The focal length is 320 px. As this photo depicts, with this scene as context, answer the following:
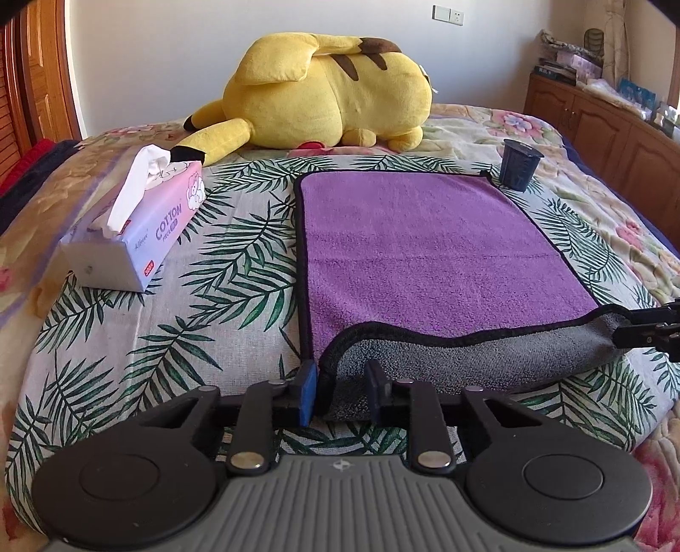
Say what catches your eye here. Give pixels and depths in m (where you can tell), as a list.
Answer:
- white wall socket [448, 14]
- yellow Pikachu plush [332, 91]: 0.449 m

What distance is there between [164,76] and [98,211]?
140.0 centimetres

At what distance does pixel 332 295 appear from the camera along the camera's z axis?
224 mm

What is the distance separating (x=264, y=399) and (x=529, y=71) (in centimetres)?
202.1

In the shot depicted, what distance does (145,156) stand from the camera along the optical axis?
0.735 ft

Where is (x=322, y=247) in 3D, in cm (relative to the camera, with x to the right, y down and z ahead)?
(-1.8, -3.9, 26.2)

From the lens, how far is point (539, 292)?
0.795 ft

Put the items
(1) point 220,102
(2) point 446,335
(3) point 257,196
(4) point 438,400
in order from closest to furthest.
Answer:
(4) point 438,400 → (2) point 446,335 → (3) point 257,196 → (1) point 220,102

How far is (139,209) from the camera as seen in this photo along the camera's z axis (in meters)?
0.214

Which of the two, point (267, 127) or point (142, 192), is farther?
point (267, 127)

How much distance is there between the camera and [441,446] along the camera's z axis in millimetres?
64

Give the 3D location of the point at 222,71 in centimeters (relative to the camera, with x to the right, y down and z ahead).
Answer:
(-55.1, -101.6, 110.7)

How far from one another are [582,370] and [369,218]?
0.234 m

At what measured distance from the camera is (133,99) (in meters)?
1.063

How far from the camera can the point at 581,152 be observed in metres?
1.070

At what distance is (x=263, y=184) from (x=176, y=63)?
4.323 ft

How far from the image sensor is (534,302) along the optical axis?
0.233 m

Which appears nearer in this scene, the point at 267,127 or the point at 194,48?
the point at 267,127
